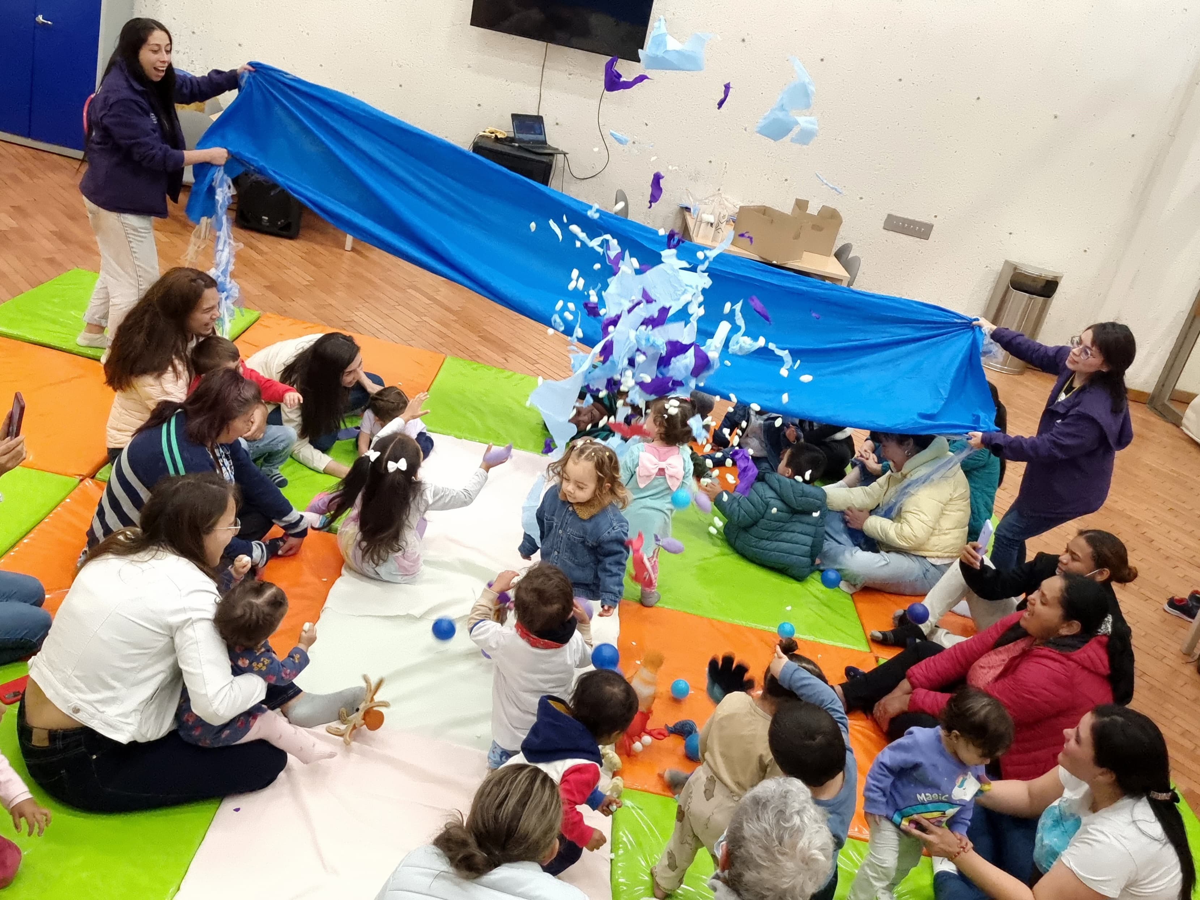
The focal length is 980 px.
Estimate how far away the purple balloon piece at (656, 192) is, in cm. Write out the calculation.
Edges: (654, 173), (650, 208)
Actual size: about 11.9 cm
Apparent size = sqrt((654 - 650)^2 + (208 - 173)^2) = 35 px
Depth = focal length * actual size / apparent size = 980 * 11.9 / 35 = 333.2 cm
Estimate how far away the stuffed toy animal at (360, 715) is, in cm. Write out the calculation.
Edges: (382, 676), (339, 736)
Actual size: about 18.9 cm
Apparent size = sqrt((382 - 339)^2 + (736 - 676)^2) = 74 px
Depth = focal length * actual size / apparent size = 980 * 18.9 / 74 = 250.3 cm
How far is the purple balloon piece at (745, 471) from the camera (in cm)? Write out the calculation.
Edges: (741, 447), (747, 495)
Actual size: about 18.9 cm
Apparent size = sqrt((747 - 741)^2 + (495 - 447)^2) = 48 px
Depth = focal length * actual size / apparent size = 980 * 18.9 / 48 = 385.9 cm
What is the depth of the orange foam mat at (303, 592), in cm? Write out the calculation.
Edges: (334, 533), (276, 652)
Actual size: about 40.9 cm
Apparent size = sqrt((334 - 276)^2 + (652 - 533)^2) = 132 px
Depth = focal length * actual size / apparent size = 980 * 40.9 / 132 = 303.7 cm
